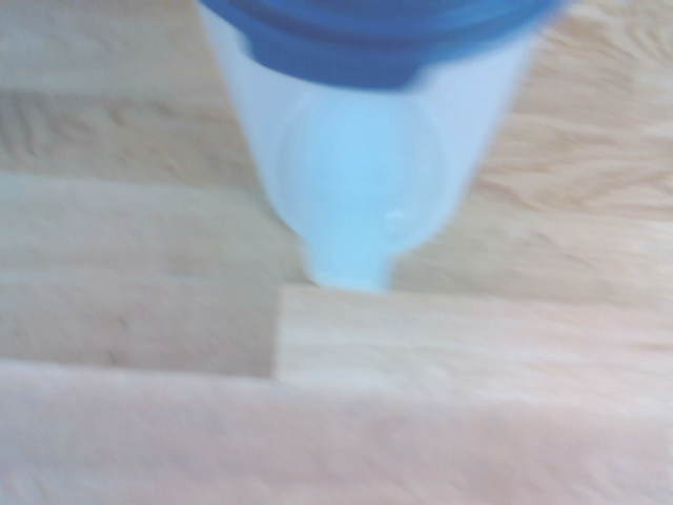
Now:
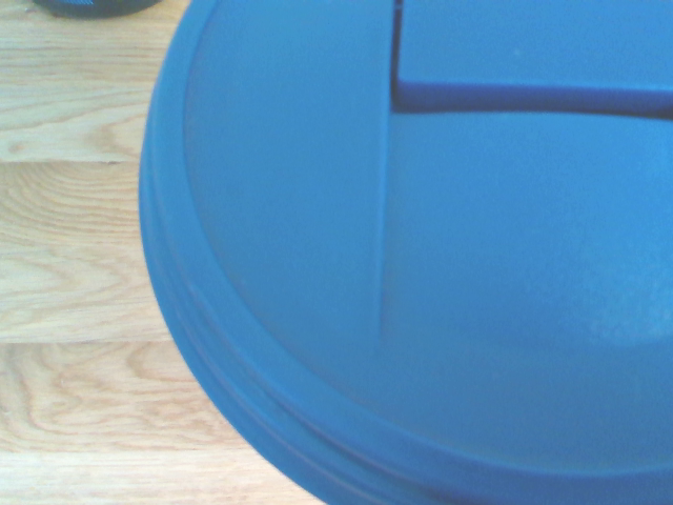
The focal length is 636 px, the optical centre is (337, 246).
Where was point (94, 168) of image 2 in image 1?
out of view
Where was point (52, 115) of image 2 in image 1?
out of view
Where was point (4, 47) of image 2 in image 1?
out of view
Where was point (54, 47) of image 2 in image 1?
out of view
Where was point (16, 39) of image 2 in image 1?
out of view
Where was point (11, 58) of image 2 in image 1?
out of view
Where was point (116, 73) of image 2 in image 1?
out of view
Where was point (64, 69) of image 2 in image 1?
out of view
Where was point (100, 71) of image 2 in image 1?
out of view
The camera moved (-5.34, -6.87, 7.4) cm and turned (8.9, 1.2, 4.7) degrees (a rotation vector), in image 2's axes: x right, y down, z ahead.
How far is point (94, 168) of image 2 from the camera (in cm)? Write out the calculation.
Match in image 1: out of view, so can't triangulate
Depth by eye ~ 37.4 cm
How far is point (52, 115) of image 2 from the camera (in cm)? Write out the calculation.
Match in image 1: out of view, so can't triangulate
Depth by eye ~ 38.9 cm
